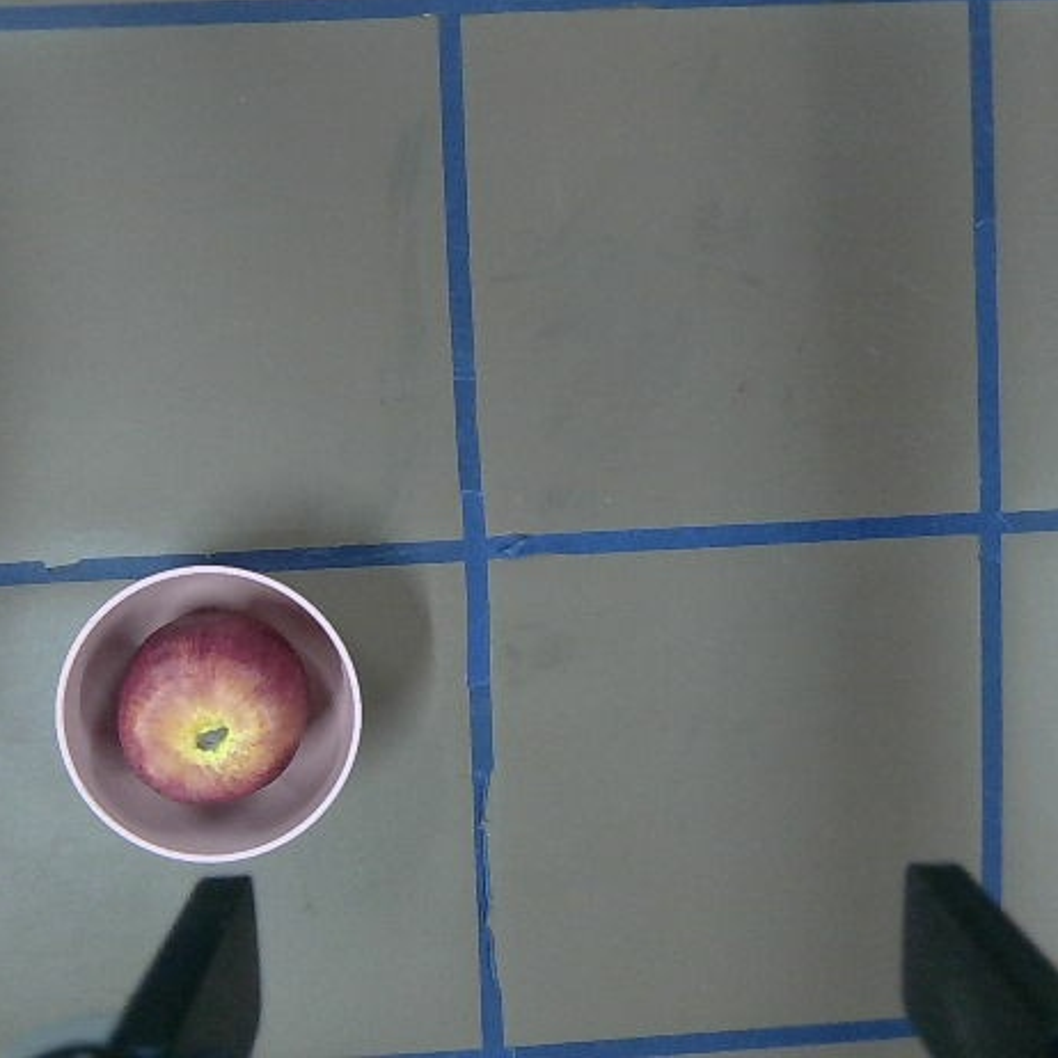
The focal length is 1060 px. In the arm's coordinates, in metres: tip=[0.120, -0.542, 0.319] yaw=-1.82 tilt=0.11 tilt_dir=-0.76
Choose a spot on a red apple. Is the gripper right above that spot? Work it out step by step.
Red apple: pixel (211, 692)
Where the gripper would land: (490, 635)
Offset right in the image ≈ -0.112 m
Offset up in the image ≈ -0.011 m
Image right, in the arm's axes = (cos(yaw), sin(yaw)) = (cos(-1.82), sin(-1.82)) = (-0.247, -0.969)
Image up, in the arm's axes = (-sin(yaw), cos(yaw)) = (0.969, -0.247)
Move = offset right × image right + offset up × image up = -0.112 × (-0.247, -0.969) + (-0.011) × (0.969, -0.247) = (0.017, 0.111) m
New position = tip + move = (0.120, -0.542) + (0.017, 0.111) = (0.137, -0.431) m
Length of the move = √(0.017² + 0.111²) = 0.112 m
Lined up (within 0.02 m)? 0.112 ≥ 0.02, so no
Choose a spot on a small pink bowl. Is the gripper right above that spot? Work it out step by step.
Small pink bowl: pixel (239, 830)
Where the gripper would land: (490, 635)
Offset right in the image ≈ -0.107 m
Offset up in the image ≈ -0.073 m
Image right, in the arm's axes = (cos(yaw), sin(yaw)) = (cos(-1.82), sin(-1.82)) = (-0.247, -0.969)
Image up, in the arm's axes = (-sin(yaw), cos(yaw)) = (0.969, -0.247)
Move = offset right × image right + offset up × image up = -0.107 × (-0.247, -0.969) + (-0.073) × (0.969, -0.247) = (-0.044, 0.122) m
New position = tip + move = (0.120, -0.542) + (-0.044, 0.122) = (0.076, -0.420) m
Length of the move = √((-0.044)² + 0.122²) = 0.130 m
Lined up (within 0.02 m)? 0.130 ≥ 0.02, so no
